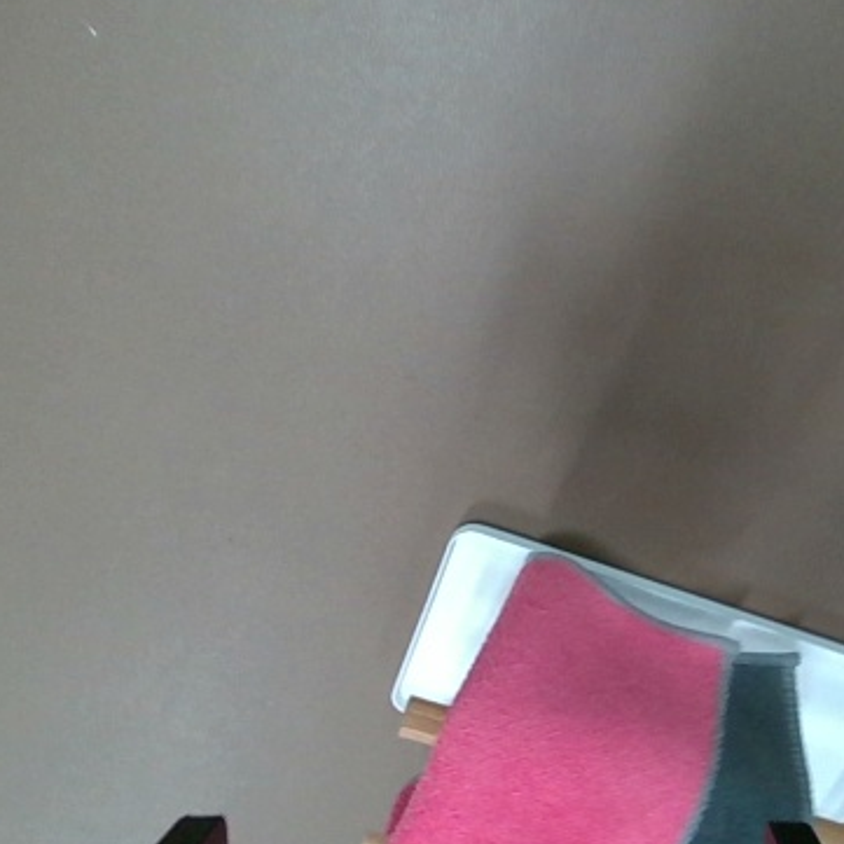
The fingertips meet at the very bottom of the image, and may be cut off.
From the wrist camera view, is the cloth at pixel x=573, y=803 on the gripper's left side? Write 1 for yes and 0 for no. 0
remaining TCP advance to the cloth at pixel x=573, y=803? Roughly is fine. approx. 15 cm
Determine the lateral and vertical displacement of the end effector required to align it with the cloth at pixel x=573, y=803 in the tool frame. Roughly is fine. right by 2 cm; down by 6 cm
